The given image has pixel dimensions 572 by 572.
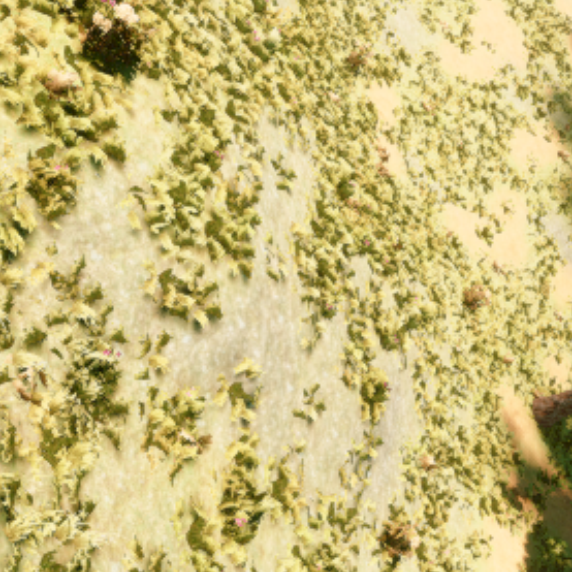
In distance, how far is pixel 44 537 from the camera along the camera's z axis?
17.2 ft

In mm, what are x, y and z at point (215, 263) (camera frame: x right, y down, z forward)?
(-772, -259, 8011)

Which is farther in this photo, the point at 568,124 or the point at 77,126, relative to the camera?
the point at 568,124

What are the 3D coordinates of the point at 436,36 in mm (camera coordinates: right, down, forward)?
(5127, -8320, 21833)

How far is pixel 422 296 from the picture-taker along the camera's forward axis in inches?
590

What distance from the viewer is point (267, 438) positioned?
352 inches

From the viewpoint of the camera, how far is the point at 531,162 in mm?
21637

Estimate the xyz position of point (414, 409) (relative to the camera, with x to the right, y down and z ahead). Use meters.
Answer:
(2.74, 2.61, 13.57)

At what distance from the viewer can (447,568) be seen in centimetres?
1294

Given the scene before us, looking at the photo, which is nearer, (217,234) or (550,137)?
(217,234)

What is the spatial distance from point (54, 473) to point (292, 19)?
12.6 meters

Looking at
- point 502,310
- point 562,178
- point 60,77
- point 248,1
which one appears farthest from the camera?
point 562,178

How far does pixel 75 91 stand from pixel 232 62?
4.00m

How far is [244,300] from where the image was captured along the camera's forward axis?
8495 millimetres

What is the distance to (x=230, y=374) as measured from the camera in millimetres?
8336

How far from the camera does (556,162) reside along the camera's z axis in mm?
22007

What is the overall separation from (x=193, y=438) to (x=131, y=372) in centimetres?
106

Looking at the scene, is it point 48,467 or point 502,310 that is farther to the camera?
point 502,310

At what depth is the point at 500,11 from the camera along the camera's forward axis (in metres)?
23.7

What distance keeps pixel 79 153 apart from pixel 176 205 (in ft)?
4.40

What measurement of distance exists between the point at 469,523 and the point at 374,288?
19.7 feet

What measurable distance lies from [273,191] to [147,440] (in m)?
4.56

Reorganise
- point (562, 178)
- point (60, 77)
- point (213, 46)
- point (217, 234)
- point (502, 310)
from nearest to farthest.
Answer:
point (60, 77) < point (217, 234) < point (213, 46) < point (502, 310) < point (562, 178)
